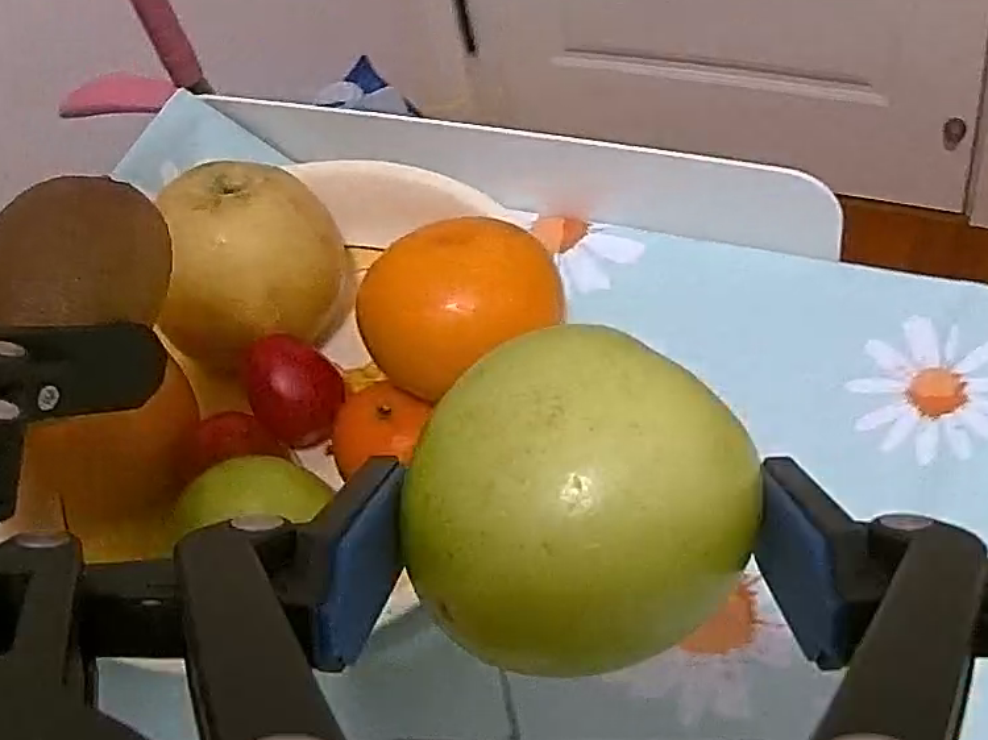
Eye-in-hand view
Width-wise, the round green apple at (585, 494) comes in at 5cm.
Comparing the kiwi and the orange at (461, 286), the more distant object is the orange.
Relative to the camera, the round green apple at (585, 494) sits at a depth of 12cm.
